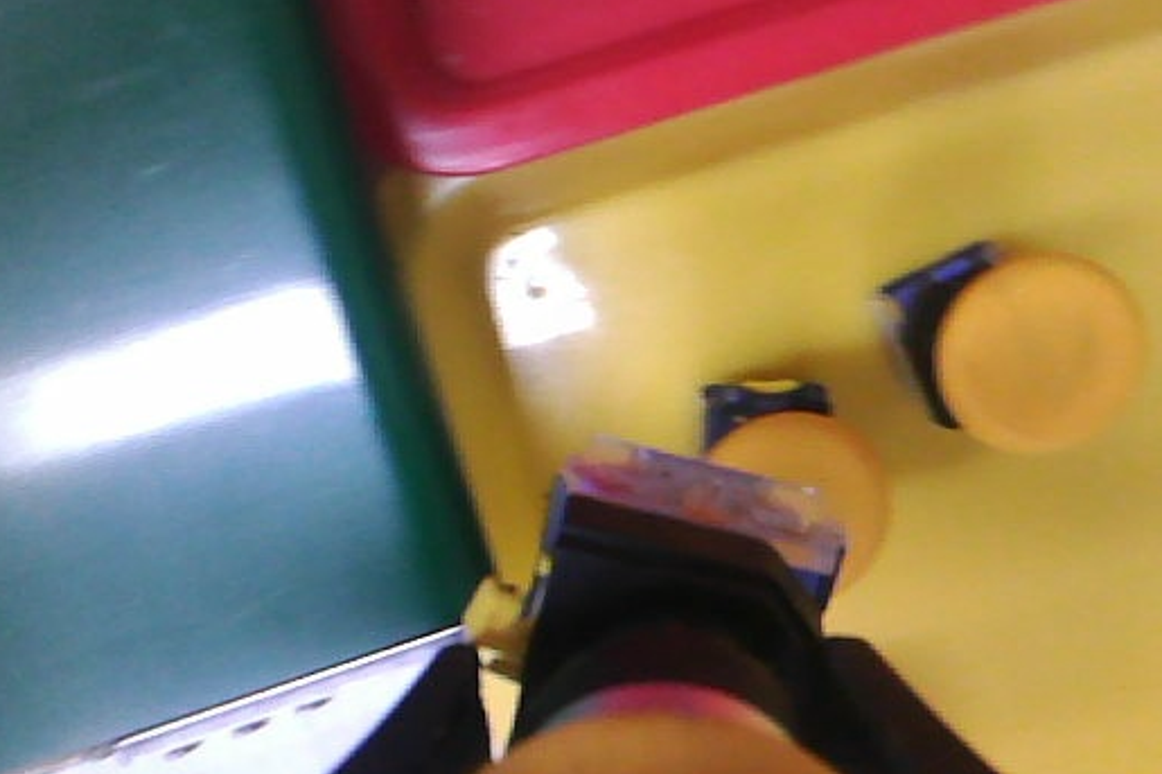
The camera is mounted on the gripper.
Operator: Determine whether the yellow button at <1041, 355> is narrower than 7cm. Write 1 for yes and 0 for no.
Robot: 1
